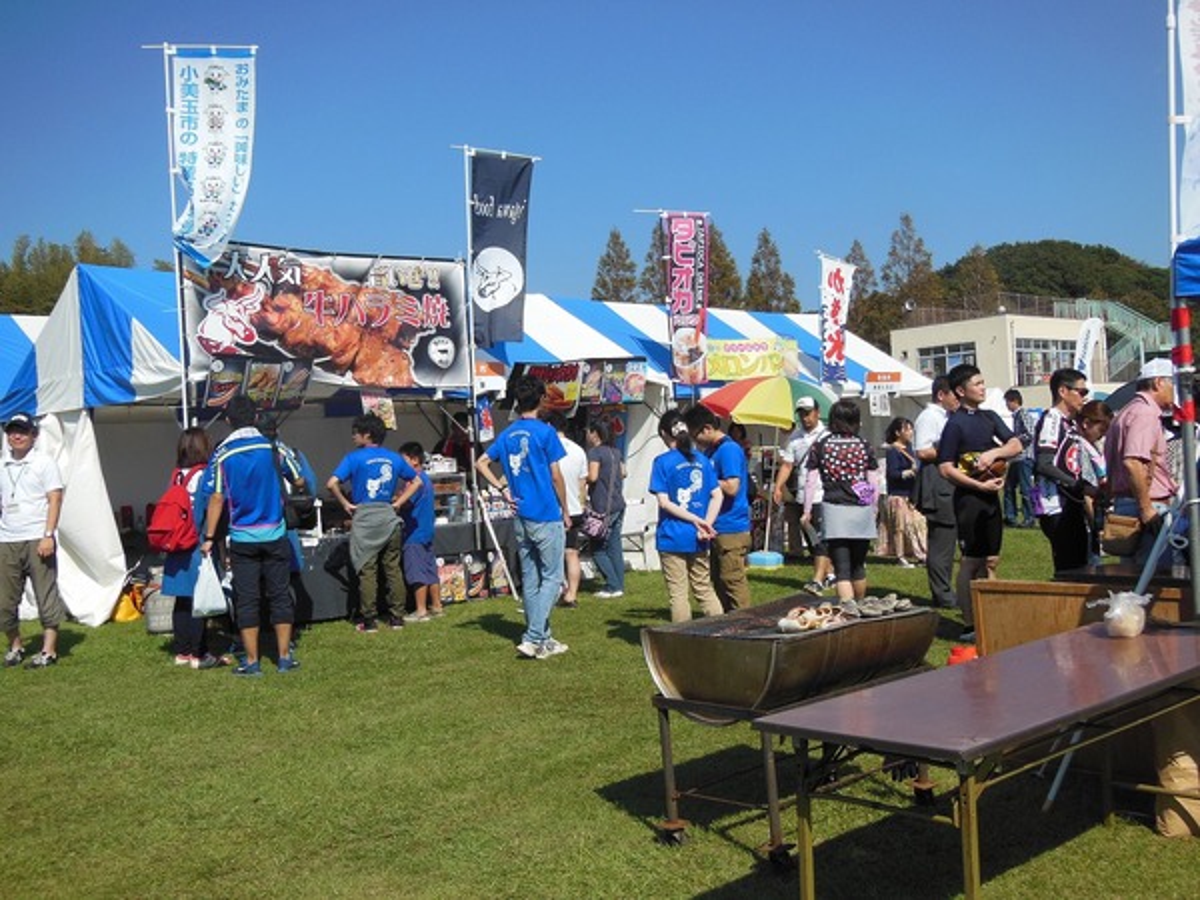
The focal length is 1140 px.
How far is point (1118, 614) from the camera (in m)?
4.215
